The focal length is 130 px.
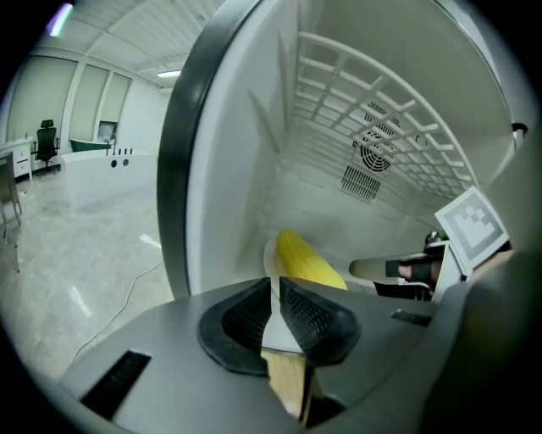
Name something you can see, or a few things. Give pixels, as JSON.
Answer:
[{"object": "corn", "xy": [306, 258]}]

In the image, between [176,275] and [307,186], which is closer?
[176,275]

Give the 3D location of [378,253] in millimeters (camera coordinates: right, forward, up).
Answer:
(280, 271, -98)

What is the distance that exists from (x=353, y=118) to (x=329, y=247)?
0.848ft

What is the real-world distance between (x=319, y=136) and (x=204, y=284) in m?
0.270

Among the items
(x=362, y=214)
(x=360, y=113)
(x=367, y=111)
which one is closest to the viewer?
(x=367, y=111)

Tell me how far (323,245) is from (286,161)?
0.201 meters

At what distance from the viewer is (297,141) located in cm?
21.4

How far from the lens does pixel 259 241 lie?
24.7 centimetres

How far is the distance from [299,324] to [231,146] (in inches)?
5.07

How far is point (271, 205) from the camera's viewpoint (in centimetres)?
26.3

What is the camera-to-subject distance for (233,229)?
0.100m

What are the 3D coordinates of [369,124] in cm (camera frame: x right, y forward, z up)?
(12.3, 11.7, 11.6)

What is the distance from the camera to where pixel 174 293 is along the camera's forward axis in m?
0.093

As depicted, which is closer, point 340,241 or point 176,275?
point 176,275

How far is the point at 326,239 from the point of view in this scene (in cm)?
27.7

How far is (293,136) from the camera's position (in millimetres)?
211

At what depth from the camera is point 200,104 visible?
0.109 ft
